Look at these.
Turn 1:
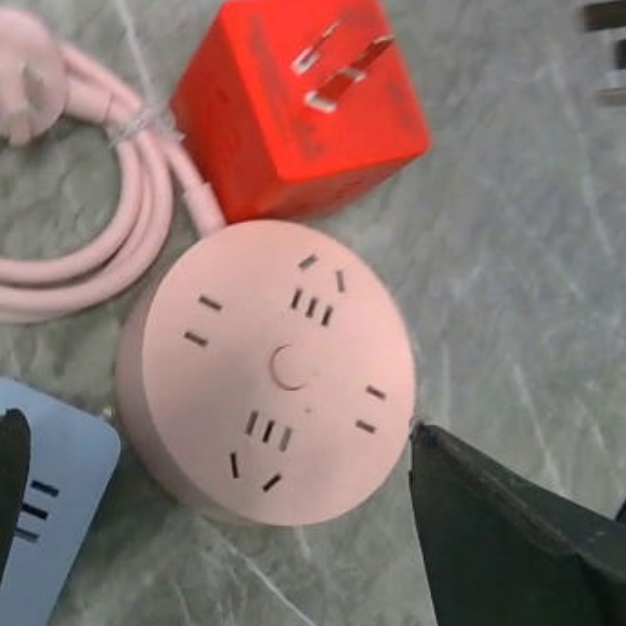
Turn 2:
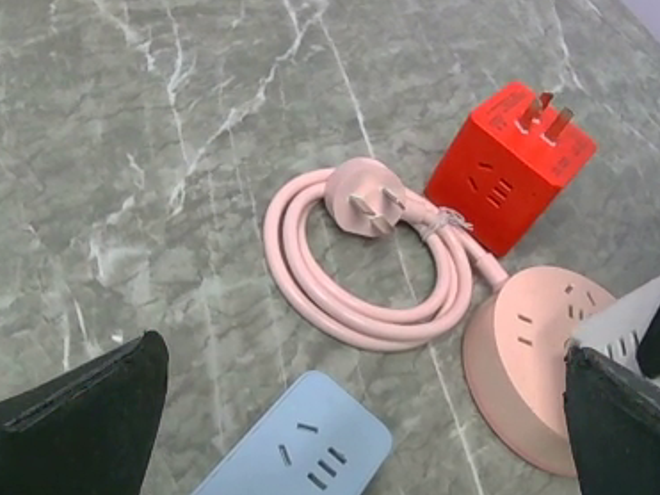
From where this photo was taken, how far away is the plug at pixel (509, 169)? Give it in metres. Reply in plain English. 0.347 m.
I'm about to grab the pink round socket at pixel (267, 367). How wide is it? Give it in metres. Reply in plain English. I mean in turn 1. About 0.103 m, judging by the image.
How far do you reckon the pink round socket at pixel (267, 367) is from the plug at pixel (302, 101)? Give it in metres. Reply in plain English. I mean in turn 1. I get 0.082 m.
